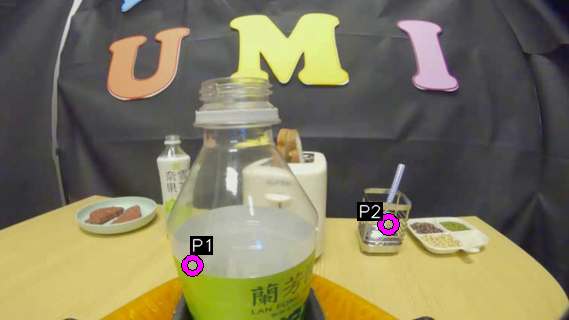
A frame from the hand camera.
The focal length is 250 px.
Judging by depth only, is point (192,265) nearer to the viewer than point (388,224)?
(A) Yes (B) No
A
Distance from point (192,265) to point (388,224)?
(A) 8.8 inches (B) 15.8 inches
B
